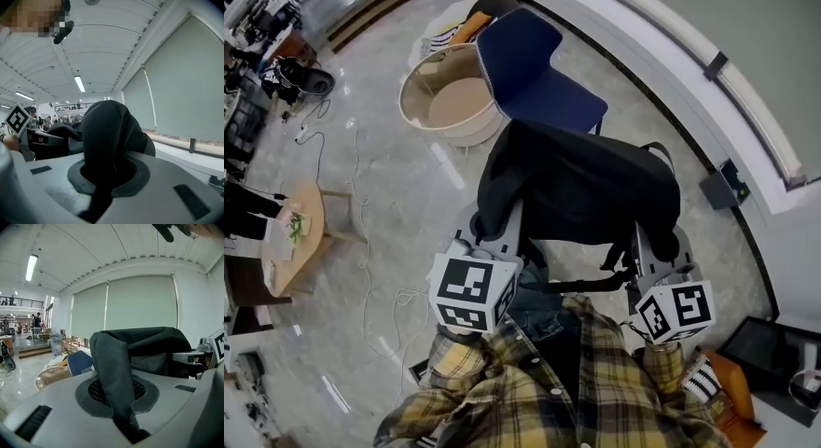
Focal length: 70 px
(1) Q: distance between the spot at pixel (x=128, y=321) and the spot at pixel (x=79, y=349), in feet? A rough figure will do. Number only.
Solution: 6
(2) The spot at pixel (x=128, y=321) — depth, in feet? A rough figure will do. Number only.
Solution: 5
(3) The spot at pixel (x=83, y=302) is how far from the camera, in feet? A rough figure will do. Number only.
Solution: 7
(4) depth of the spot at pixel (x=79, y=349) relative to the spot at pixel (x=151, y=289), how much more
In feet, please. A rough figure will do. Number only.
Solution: 3
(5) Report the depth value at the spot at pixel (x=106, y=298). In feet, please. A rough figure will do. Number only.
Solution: 6
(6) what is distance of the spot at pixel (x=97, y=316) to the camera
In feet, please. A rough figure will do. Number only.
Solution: 6
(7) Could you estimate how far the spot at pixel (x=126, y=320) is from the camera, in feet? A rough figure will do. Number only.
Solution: 5
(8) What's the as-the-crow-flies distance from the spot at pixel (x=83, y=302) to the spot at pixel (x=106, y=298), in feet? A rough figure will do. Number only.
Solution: 3
